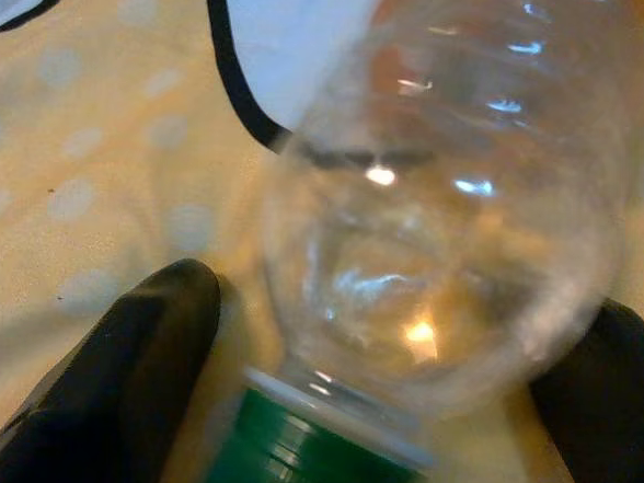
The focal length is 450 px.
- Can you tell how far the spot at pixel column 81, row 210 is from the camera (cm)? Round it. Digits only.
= 12
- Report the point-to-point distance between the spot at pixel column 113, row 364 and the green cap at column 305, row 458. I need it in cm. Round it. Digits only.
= 3
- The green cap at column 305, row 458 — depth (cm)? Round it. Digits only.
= 6
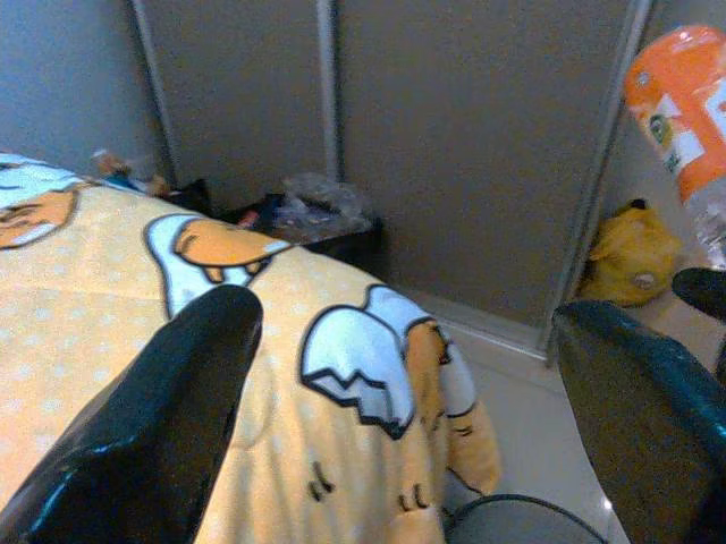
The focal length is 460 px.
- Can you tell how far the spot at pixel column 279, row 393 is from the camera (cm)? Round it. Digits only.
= 28
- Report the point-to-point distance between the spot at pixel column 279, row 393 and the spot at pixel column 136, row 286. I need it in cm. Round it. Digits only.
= 15
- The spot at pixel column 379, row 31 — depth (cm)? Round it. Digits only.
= 97
